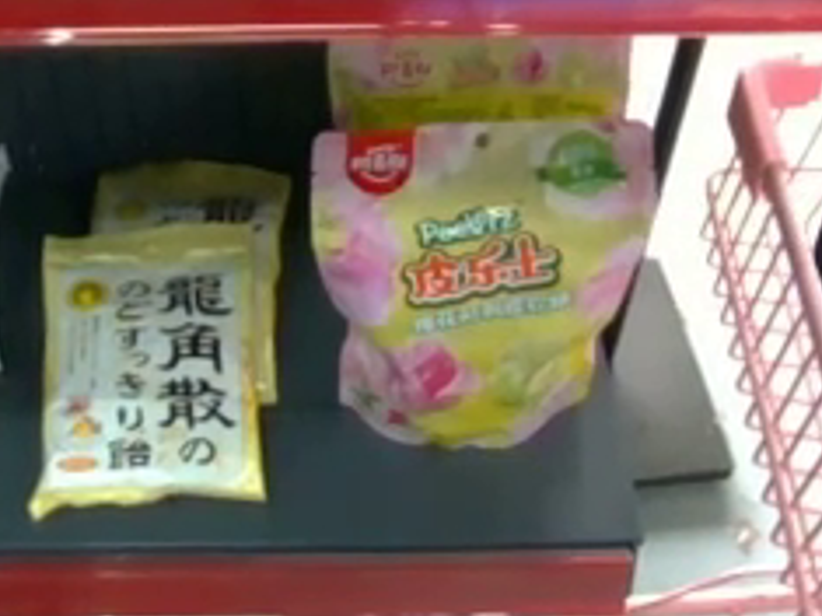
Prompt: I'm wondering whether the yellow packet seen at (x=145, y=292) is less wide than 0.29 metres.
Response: yes

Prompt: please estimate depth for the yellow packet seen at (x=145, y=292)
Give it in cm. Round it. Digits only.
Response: 72

